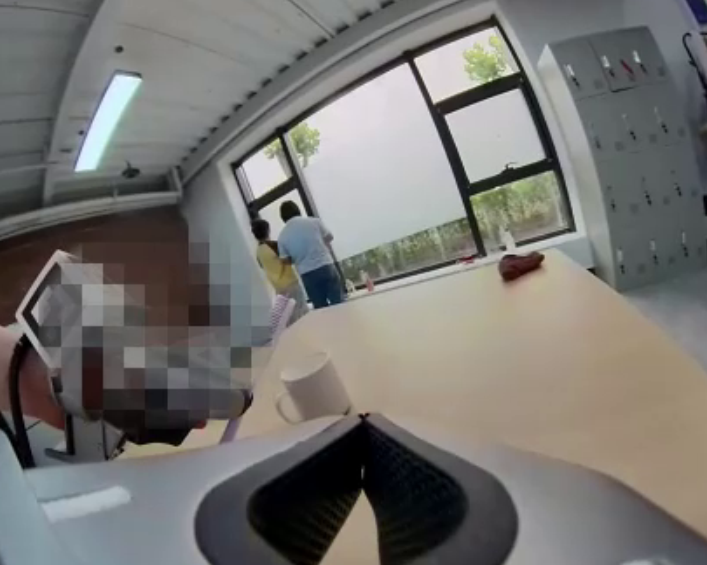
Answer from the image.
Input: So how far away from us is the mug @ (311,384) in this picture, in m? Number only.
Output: 0.357
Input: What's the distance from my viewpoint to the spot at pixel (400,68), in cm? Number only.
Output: 221.0
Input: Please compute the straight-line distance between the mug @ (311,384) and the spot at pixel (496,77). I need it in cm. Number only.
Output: 287.6
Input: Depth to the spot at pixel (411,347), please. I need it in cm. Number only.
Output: 50.9
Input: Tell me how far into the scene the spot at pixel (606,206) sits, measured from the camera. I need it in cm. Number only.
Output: 131.9
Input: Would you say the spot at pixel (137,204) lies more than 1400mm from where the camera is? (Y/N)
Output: Y
